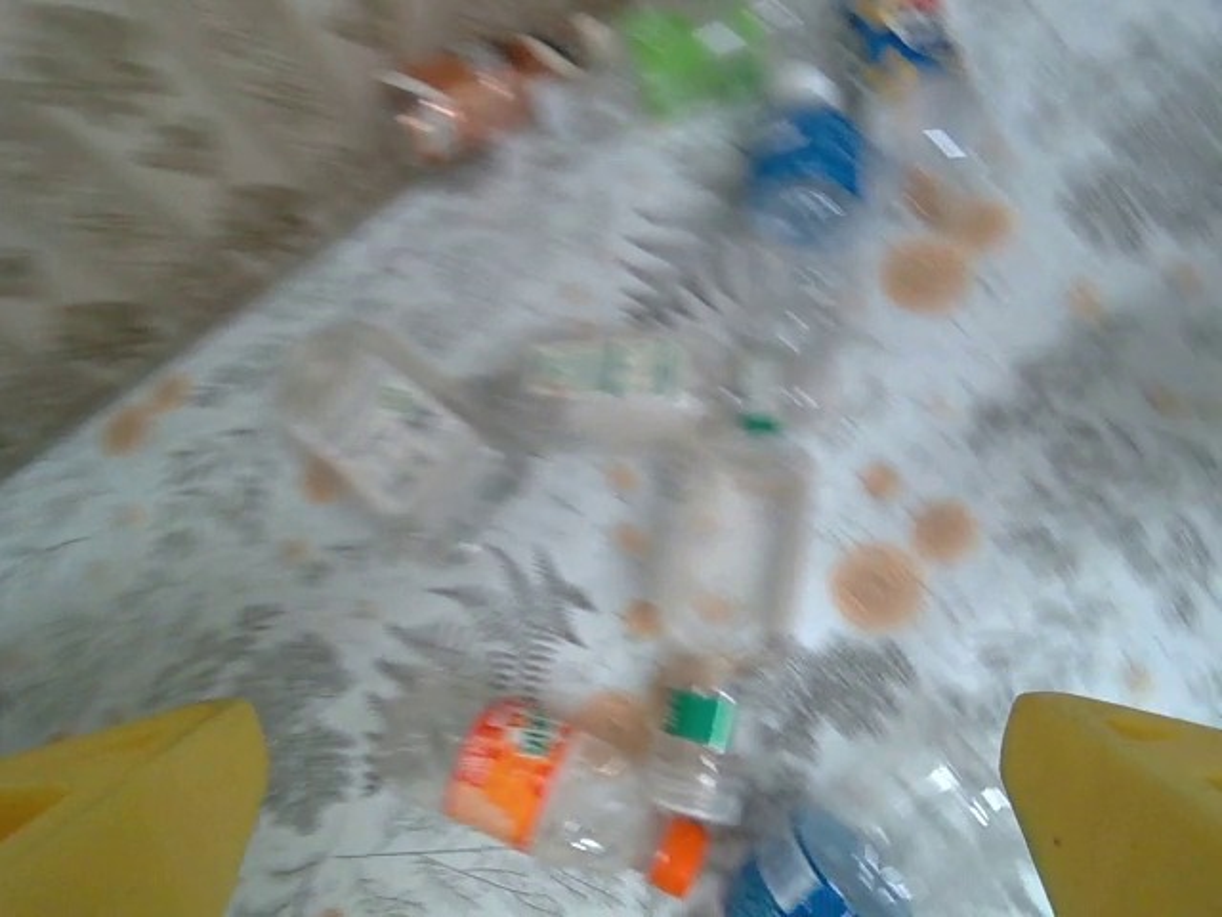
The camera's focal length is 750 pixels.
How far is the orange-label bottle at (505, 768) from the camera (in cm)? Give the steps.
Real size ≈ 4.2 cm
Edges: (460, 750), (549, 786)
Apparent size = √((549 − 460)² + (786 − 750)²) = 96 px
Distance = focal length × real size / apparent size = 750 × 4.2 / 96 = 32.8 cm
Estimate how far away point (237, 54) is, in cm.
43.2
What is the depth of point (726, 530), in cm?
38.4
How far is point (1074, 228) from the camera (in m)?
0.388
